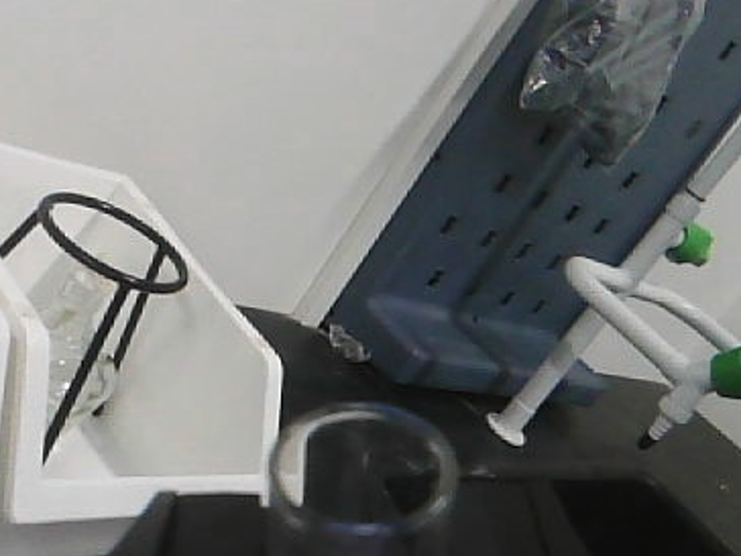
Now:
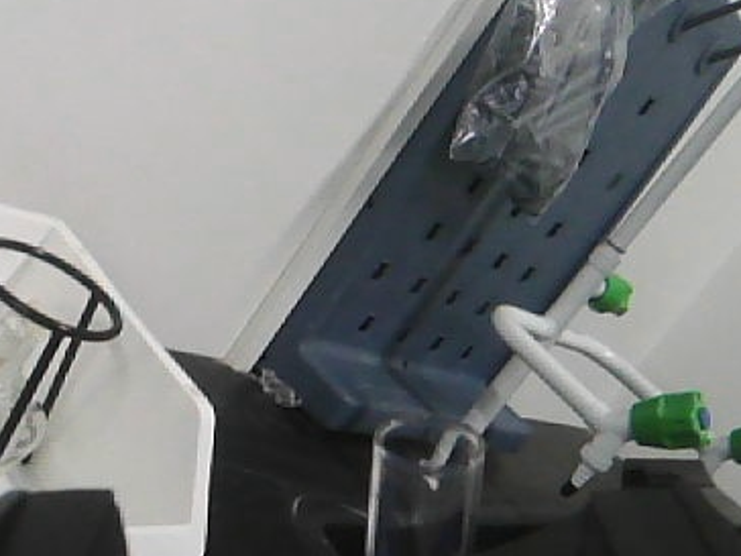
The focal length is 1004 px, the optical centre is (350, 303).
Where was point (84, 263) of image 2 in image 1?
[150, 218]
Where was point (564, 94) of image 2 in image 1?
[641, 38]
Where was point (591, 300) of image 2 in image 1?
[669, 250]
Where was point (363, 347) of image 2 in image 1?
[432, 302]
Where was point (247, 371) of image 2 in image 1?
[315, 326]
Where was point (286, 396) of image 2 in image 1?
[354, 350]
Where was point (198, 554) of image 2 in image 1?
hidden
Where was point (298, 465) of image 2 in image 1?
hidden
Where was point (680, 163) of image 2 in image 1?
out of view
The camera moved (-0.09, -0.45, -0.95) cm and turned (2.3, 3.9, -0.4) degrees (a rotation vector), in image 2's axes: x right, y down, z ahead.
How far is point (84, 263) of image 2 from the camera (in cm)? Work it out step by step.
In image 1: (150, 218)
Lens distortion: small
With the camera's turn undone = (150, 218) rotated by (-2.3, -3.9, 0.4) degrees = (79, 256)
Parallax in y = 256 - 263 = -7 px, too small to triangulate
Depth ≈ 58.5 cm
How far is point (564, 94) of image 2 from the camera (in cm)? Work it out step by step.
In image 1: (641, 38)
Lens distortion: small
With the camera's turn undone = (641, 38) rotated by (-2.3, -3.9, 0.4) degrees = (567, 87)
Parallax in y = 87 - 94 = -7 px, too small to triangulate
Depth ≈ 83.2 cm
